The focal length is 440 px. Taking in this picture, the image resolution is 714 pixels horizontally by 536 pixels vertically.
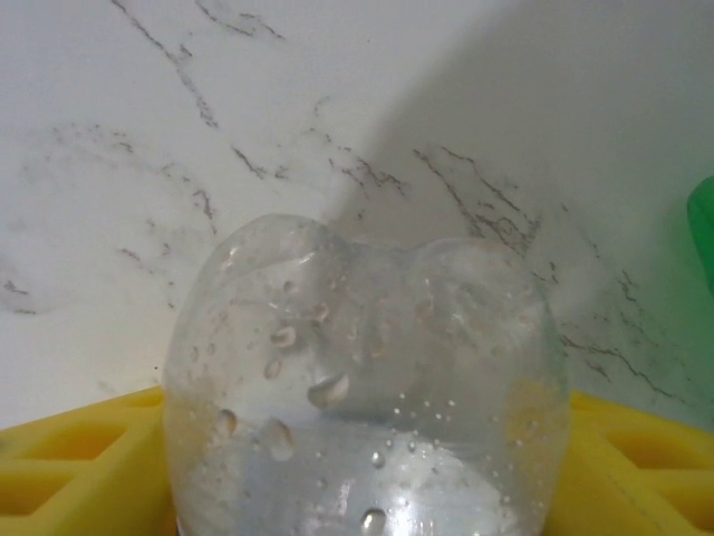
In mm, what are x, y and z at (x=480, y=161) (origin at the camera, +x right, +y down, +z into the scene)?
(31, -26, 109)

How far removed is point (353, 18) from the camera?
0.334 ft

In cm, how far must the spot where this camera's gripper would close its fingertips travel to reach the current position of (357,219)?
4.2

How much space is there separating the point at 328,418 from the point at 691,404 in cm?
11.9

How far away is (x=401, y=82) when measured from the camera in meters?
0.10

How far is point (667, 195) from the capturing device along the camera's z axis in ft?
0.39

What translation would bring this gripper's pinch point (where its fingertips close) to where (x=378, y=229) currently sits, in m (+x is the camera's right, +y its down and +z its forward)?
(0.005, -0.039, 0.010)

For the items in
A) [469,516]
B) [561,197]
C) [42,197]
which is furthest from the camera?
[561,197]

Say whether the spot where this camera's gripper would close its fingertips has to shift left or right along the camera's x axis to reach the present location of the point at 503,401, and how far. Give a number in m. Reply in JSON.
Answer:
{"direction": "right", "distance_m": 0.023}

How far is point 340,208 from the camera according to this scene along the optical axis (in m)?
0.10

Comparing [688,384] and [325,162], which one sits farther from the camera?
[688,384]

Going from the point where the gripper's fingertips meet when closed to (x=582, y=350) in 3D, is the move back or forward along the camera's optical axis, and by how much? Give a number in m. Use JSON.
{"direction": "forward", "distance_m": 0.022}

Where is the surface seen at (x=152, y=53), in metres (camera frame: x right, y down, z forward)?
(-0.045, -0.047, 0.095)

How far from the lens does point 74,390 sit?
9.6cm

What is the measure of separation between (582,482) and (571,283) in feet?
0.21

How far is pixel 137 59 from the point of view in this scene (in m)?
0.10

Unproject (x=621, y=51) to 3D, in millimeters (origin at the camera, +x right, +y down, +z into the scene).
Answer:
(70, -56, 114)

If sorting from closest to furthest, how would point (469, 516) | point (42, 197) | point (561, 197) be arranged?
point (469, 516), point (42, 197), point (561, 197)

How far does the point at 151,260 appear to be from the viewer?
97 mm

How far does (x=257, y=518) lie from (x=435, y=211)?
0.250 feet

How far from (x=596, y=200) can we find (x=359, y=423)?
0.300ft

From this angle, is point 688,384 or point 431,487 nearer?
point 431,487

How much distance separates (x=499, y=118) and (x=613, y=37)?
3.9 centimetres

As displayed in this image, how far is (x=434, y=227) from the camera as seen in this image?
108 millimetres

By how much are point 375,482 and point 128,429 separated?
41 mm

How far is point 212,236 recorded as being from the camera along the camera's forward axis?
9.9cm
